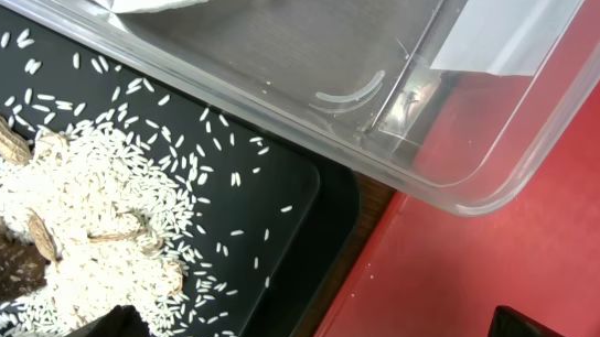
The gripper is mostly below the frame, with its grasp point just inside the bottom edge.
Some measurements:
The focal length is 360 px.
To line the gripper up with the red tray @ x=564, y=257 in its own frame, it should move 7.3 inches to the right and 3.4 inches down.
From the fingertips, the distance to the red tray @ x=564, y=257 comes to 10.0 inches.
